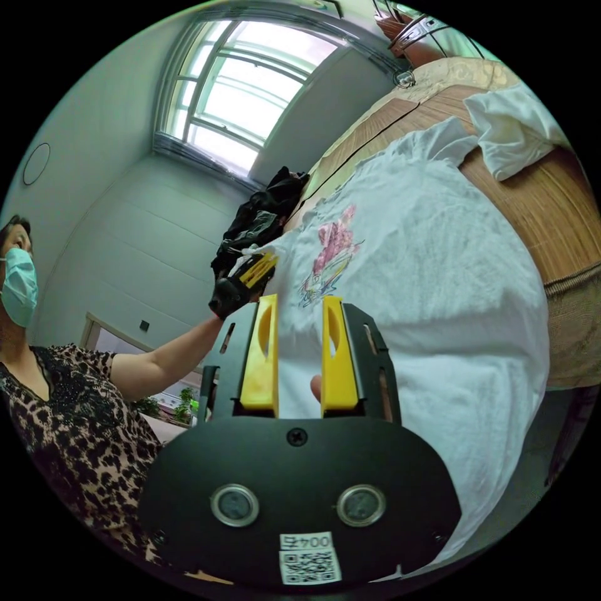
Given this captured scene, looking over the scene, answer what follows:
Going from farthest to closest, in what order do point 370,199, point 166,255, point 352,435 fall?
1. point 166,255
2. point 370,199
3. point 352,435

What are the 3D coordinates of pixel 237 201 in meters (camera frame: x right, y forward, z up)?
(-1.089, 2.605, 1.834)

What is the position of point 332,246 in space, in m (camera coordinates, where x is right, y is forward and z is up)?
(0.070, 0.372, 0.137)

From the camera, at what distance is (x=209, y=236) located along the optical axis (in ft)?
7.577

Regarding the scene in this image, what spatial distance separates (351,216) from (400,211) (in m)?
0.149

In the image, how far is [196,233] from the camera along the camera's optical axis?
2.210 m

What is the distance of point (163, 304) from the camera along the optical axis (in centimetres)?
186.9

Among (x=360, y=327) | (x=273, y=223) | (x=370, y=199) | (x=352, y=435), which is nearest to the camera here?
(x=352, y=435)

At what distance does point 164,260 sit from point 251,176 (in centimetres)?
192.2

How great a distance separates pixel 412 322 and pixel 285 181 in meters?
1.405

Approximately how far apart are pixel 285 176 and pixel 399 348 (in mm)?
1493

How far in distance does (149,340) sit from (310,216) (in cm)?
235.3

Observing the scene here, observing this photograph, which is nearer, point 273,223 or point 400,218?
point 400,218

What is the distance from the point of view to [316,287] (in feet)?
1.122

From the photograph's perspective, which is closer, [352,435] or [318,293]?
[352,435]

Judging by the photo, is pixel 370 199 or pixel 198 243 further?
pixel 198 243

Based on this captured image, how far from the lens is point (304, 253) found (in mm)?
508

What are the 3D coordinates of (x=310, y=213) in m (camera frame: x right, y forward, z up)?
(0.036, 0.601, 0.352)

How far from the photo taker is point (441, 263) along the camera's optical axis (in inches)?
5.30

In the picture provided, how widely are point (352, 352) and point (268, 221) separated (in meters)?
1.137

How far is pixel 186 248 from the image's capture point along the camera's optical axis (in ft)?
6.920

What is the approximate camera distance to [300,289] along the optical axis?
411 mm

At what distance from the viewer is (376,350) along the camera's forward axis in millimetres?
81
